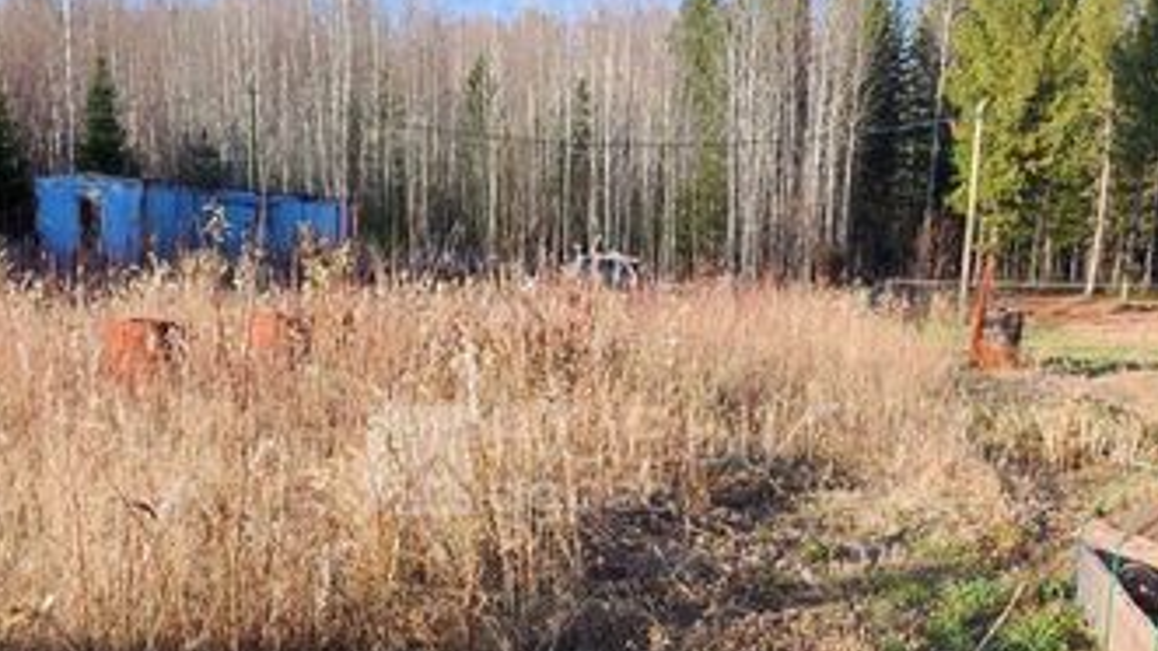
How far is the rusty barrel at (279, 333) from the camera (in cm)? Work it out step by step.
Endpoints: (247, 333), (311, 333)
Real size ~ 29.9 cm
Apparent size = 311 - 247 = 64 px
Focal length ~ 1230 px
Distance = focal length * real size / apparent size = 1230 * 29.9 / 64 = 574.6 cm
